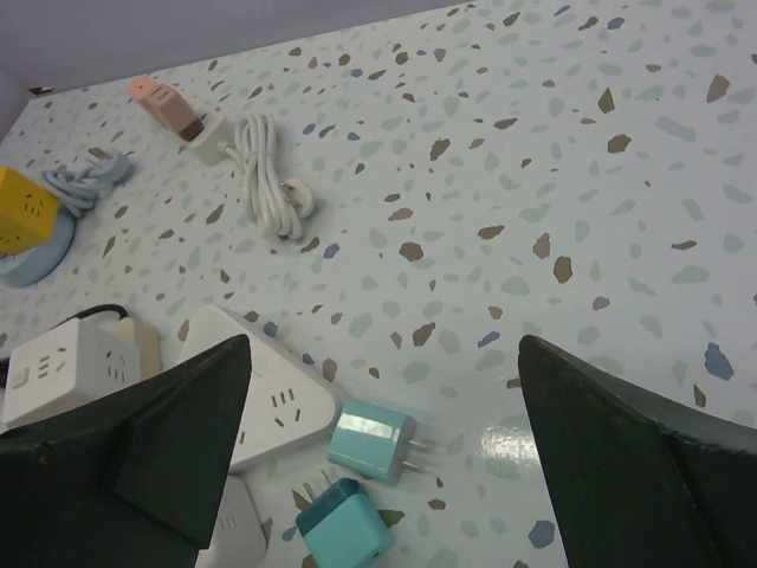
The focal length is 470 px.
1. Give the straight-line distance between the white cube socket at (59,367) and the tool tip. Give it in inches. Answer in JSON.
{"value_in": 10.7}
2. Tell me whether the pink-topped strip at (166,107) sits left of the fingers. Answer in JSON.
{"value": true}
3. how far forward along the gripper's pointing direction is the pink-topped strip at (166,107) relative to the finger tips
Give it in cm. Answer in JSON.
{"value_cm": 34.0}
